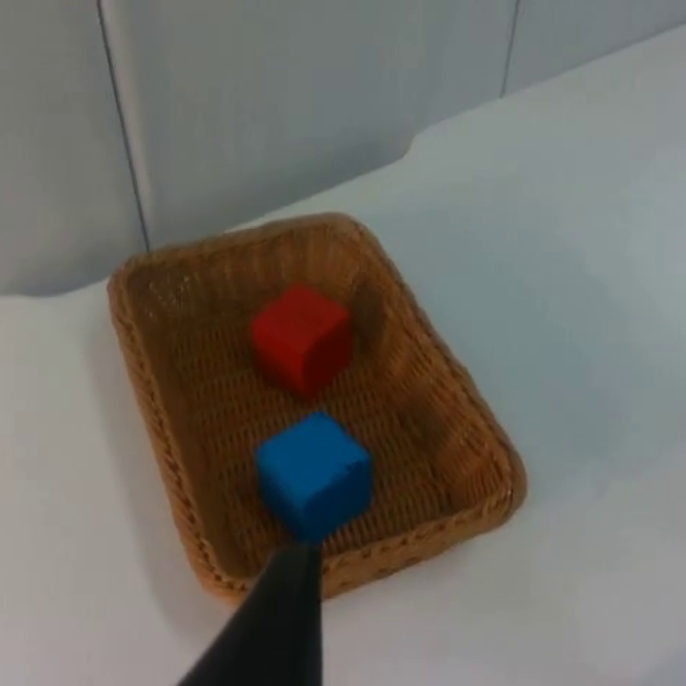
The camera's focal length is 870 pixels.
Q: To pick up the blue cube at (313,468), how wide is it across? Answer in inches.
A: The real width of the blue cube at (313,468) is roughly 2.7 in.
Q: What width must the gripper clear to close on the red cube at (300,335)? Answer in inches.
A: The red cube at (300,335) measures 2.8 in across.
